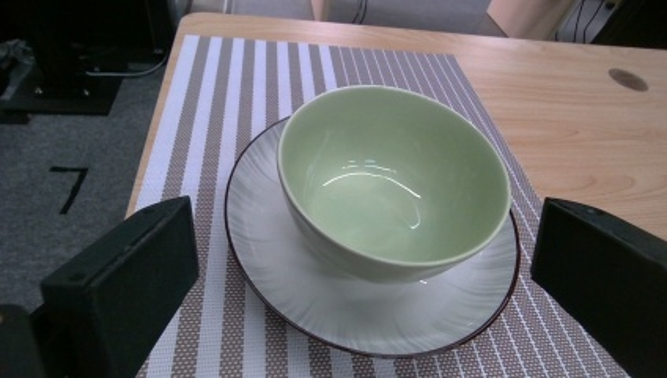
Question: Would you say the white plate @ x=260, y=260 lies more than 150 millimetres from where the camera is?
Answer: yes

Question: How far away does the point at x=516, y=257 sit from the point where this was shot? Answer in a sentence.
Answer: The point at x=516, y=257 appears at a camera distance of 198 millimetres.

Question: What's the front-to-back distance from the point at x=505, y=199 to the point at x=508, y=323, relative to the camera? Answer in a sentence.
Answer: The front-to-back separation from the point at x=505, y=199 back to the point at x=508, y=323 is 37 millimetres.

